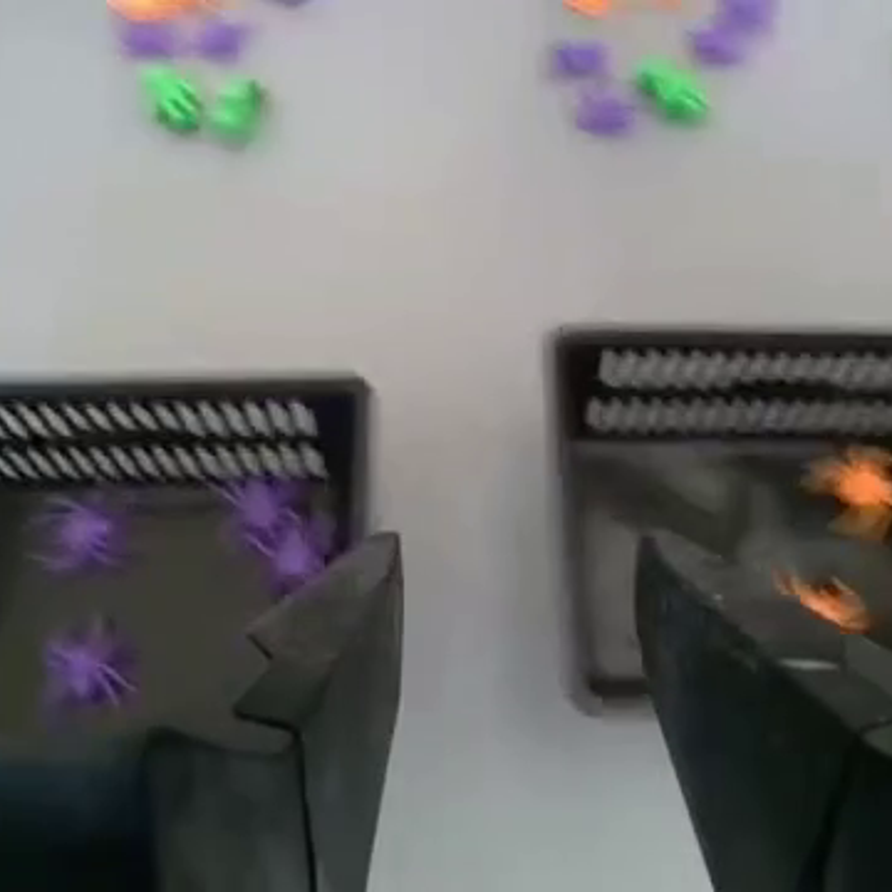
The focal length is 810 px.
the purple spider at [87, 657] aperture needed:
2.7 centimeters
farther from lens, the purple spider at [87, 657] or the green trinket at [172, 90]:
the green trinket
